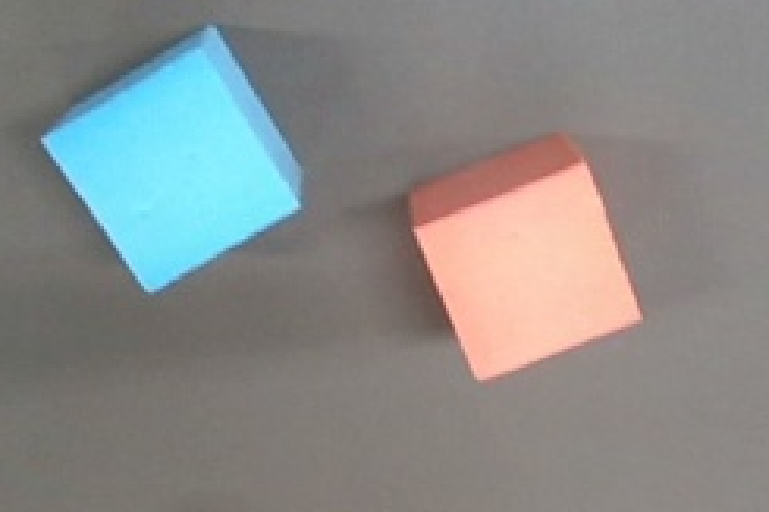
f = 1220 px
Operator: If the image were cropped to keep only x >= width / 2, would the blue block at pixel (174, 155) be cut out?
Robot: yes
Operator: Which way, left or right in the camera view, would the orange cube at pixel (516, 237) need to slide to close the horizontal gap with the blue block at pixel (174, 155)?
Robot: left
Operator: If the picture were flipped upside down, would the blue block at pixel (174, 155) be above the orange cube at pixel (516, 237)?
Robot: no
